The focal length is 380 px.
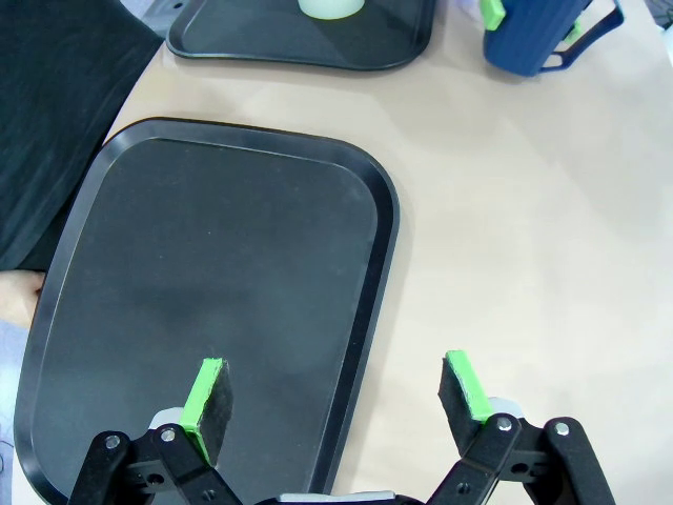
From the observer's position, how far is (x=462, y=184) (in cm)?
26.4

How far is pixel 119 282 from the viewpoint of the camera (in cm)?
25.6

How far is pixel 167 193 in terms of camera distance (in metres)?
0.27

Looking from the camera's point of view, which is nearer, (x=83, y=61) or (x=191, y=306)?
(x=191, y=306)

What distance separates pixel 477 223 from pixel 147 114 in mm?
298

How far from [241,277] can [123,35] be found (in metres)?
0.30

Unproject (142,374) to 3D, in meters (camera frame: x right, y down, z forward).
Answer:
(-0.136, 0.081, 0.236)

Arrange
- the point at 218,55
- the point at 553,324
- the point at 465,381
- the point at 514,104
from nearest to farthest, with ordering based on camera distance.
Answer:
the point at 465,381, the point at 553,324, the point at 514,104, the point at 218,55

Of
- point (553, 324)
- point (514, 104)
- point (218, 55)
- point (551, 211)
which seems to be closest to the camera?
point (553, 324)

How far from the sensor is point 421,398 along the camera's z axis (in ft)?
0.74

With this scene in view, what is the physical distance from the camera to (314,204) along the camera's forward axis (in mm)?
262

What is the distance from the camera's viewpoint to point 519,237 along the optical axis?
25.1 centimetres

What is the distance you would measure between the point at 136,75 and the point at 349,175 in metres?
0.27

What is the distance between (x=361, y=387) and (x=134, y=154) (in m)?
0.26

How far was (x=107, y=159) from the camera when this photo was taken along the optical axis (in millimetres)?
283

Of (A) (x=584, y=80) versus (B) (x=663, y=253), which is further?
(A) (x=584, y=80)

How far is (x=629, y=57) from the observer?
0.30m

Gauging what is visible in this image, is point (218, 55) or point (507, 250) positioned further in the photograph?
point (218, 55)

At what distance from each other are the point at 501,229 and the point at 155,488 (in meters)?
0.25

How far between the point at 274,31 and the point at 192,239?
0.22 m

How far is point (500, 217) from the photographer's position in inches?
10.07

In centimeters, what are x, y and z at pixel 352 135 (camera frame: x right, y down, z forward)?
(1.3, -9.5, 28.1)

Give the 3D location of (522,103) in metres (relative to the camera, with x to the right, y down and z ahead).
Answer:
(0.161, -0.134, 0.283)
